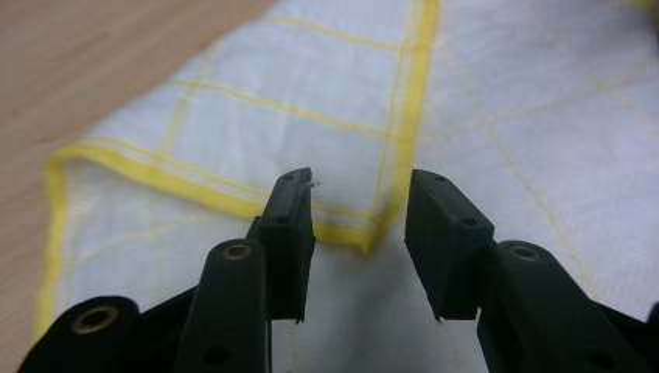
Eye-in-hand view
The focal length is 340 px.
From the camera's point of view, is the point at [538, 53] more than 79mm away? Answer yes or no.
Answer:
Yes
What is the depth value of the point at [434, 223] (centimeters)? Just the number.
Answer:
8.1
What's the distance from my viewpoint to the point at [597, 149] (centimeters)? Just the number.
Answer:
12.2
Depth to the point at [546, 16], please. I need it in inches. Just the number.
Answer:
6.0
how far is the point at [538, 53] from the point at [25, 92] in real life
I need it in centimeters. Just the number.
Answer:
25.5
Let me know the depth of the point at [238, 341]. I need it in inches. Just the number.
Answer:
1.9
